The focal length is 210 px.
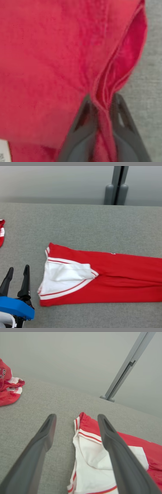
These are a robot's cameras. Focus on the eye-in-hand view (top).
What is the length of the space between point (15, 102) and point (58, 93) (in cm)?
2.3

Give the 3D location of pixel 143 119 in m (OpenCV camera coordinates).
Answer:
(0.033, 0.020, 0.106)

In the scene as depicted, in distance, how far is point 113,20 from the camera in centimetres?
10.9

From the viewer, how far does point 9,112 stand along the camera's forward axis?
0.368 ft

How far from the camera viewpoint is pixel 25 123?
110 mm

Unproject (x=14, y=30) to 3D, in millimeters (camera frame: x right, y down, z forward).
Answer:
(-36, -28, 122)

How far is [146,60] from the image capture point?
4.46 inches

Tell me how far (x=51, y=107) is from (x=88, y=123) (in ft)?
0.106

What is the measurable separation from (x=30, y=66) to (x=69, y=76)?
22 millimetres

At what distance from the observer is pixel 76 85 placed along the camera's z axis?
0.111 m

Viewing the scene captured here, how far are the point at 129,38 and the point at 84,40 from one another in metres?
0.024

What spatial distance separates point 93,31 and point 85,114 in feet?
0.157

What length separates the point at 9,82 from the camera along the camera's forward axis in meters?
0.115

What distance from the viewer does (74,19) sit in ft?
0.389

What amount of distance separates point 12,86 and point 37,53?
0.072ft

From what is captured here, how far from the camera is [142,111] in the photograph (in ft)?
0.351

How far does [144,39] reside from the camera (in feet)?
0.359

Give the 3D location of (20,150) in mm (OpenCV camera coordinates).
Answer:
(-30, 35, 108)
